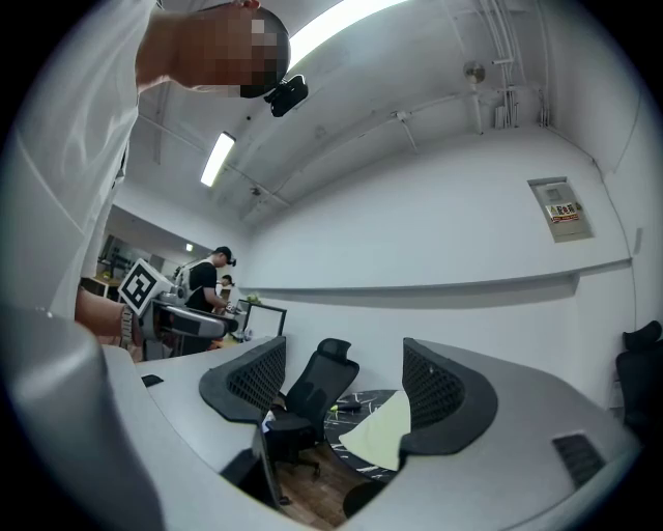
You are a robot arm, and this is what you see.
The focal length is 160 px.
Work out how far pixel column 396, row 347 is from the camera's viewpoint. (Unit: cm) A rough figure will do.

112 cm

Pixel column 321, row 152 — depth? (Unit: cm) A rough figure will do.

182 cm

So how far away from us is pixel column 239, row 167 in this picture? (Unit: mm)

2265 mm

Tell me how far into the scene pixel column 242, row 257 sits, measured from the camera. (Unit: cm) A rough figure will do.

373 cm

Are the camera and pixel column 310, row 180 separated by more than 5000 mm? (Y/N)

N

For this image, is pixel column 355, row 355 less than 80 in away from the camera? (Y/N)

Y

